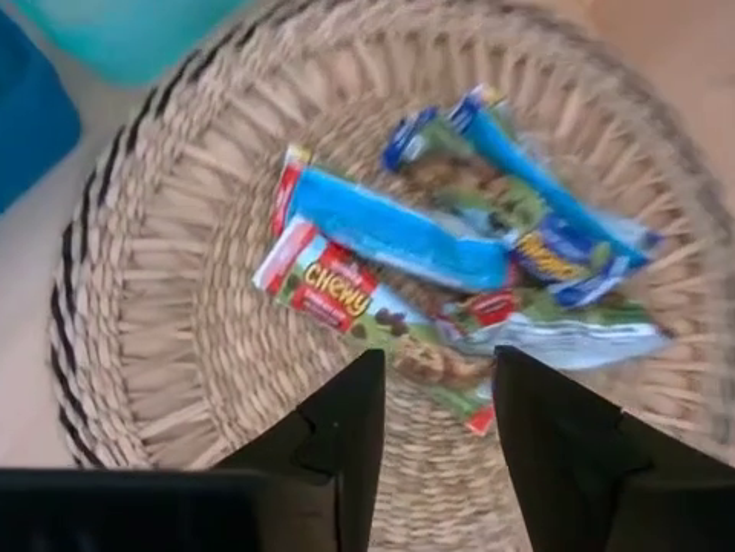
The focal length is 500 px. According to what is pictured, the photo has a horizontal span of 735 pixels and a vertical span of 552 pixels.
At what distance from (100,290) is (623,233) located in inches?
10.50

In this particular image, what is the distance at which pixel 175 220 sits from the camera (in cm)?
25.3

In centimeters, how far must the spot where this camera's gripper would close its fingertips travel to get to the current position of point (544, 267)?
16.0

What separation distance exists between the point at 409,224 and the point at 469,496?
0.148 m

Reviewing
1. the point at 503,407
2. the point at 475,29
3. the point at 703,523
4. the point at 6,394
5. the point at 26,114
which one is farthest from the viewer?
the point at 475,29

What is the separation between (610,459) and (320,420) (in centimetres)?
3.8

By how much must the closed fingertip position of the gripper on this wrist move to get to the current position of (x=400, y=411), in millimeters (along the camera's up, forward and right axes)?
(-52, 153, 5)

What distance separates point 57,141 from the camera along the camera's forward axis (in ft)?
0.770

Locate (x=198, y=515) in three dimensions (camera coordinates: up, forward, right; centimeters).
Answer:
(-1.7, 3.6, -1.2)

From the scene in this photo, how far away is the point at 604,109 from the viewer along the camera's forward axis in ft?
0.949

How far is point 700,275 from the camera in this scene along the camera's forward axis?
29.5 centimetres

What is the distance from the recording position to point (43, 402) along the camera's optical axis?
0.784ft

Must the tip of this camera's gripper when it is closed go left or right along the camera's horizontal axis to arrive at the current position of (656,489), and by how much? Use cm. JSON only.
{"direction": "right", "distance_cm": 1.7}

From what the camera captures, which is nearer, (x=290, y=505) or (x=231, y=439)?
(x=290, y=505)

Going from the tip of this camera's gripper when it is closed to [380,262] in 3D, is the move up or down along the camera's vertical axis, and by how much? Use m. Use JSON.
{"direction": "up", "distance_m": 0.027}

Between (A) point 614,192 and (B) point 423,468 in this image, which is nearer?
(B) point 423,468

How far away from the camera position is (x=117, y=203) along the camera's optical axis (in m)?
0.249

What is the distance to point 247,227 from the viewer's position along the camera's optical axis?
10.18 inches

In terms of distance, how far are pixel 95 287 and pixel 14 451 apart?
3.35 inches

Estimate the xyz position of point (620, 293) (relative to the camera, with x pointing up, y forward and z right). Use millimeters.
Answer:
(-10, 286, 149)

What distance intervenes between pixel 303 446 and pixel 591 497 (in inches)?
1.44

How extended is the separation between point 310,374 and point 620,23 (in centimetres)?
28.7

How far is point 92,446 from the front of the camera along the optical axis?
0.239 metres

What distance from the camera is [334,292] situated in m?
0.241

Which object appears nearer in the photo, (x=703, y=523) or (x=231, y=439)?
(x=703, y=523)

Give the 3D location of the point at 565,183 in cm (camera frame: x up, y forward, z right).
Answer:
(5.4, 28.6, 11.6)

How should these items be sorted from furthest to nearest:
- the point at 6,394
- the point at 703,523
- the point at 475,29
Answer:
the point at 475,29
the point at 6,394
the point at 703,523
